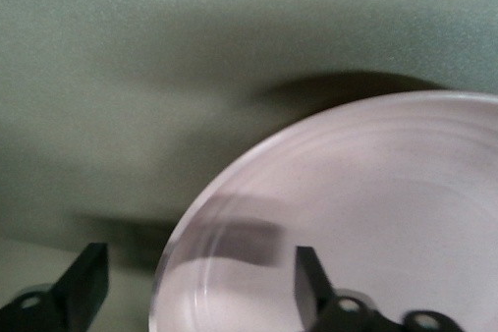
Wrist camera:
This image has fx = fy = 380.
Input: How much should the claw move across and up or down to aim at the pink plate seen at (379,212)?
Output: right: 7.4 cm / up: 2.8 cm
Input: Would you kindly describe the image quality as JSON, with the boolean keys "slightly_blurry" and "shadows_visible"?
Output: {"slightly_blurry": true, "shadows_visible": true}
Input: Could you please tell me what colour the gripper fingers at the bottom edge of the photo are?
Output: The gripper fingers are black.
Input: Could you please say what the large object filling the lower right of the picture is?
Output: It is a round, shallow dish that looks like a plate.
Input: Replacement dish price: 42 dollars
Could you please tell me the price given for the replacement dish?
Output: 42 dollars
